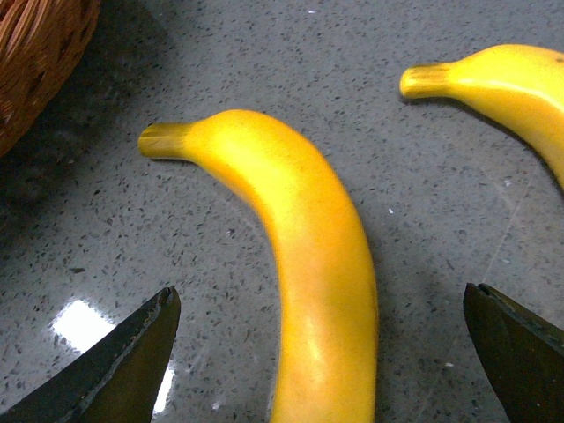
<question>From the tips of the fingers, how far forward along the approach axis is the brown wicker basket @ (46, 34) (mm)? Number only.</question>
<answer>80</answer>
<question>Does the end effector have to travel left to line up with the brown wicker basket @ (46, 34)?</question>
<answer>Yes</answer>
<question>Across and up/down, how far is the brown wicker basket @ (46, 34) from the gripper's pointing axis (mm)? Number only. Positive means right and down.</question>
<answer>[-102, -63]</answer>
